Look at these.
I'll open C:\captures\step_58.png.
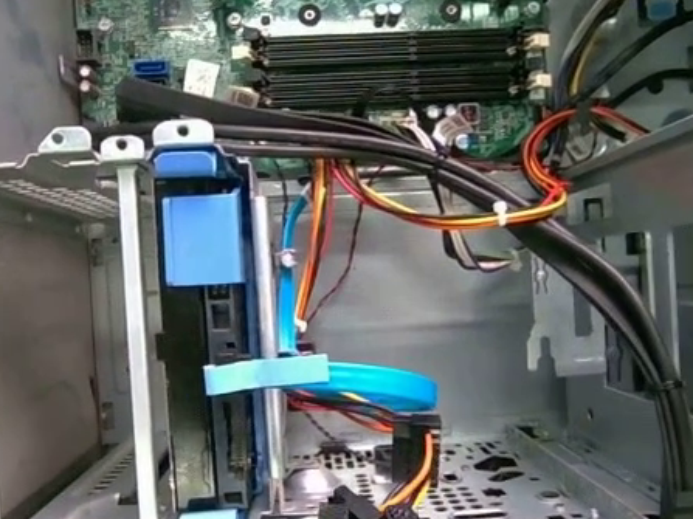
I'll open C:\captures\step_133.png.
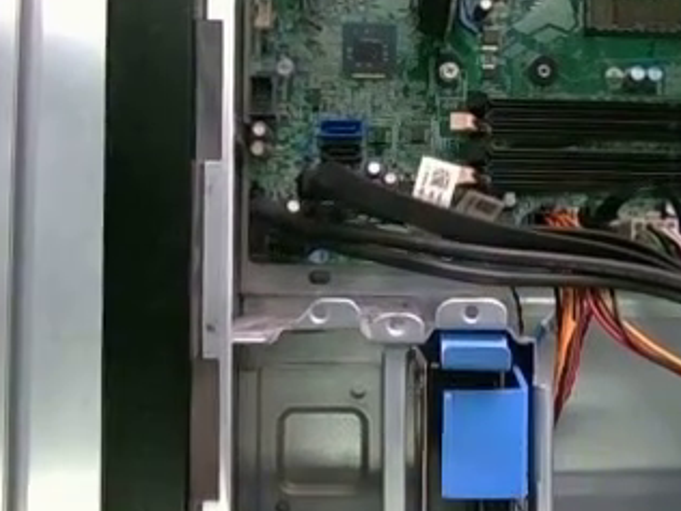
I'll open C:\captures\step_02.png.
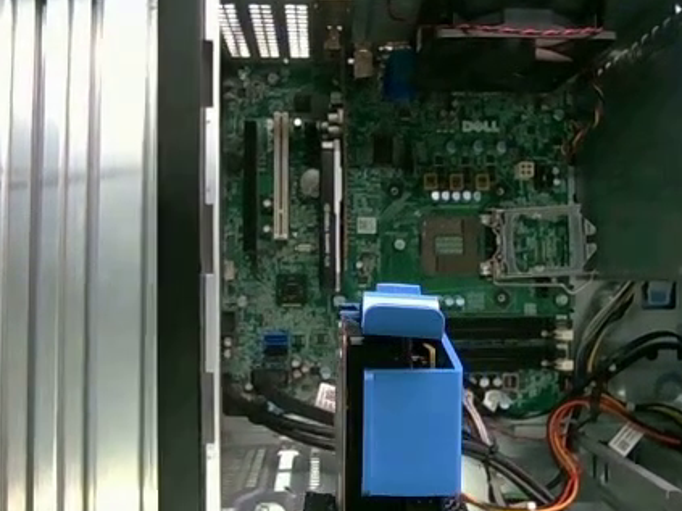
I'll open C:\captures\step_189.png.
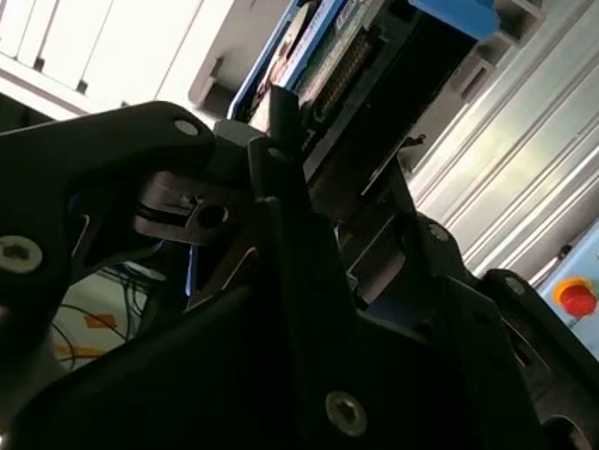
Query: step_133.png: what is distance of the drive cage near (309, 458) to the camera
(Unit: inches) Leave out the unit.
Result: 14.0
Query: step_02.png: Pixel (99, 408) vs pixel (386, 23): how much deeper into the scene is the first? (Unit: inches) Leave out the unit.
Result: 3.6
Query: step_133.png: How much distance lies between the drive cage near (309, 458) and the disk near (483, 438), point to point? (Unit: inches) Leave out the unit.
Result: 6.6
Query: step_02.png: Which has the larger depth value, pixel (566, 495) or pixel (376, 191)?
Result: pixel (376, 191)
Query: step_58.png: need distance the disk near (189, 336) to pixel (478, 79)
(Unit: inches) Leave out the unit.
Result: 8.6
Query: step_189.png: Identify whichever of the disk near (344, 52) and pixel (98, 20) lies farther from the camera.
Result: pixel (98, 20)
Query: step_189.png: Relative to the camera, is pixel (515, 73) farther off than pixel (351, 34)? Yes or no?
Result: yes
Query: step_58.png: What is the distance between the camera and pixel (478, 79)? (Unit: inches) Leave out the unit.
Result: 12.8
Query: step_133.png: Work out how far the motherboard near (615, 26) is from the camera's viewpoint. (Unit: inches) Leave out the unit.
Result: 13.3
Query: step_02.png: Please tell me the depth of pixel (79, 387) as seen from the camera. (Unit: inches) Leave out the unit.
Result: 17.6
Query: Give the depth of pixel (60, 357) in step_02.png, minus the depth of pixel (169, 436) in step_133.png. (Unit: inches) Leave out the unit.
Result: 10.2
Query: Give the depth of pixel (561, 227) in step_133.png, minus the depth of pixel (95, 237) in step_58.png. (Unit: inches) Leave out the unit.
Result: -1.8
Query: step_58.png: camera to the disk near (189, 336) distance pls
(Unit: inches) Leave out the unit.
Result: 7.1
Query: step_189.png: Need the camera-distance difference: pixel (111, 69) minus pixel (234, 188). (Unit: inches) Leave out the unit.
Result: 13.7
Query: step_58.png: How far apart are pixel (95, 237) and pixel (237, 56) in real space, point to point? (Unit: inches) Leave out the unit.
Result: 4.8
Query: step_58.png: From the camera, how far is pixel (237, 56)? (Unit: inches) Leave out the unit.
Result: 12.0
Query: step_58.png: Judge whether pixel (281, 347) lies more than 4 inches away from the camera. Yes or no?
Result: yes
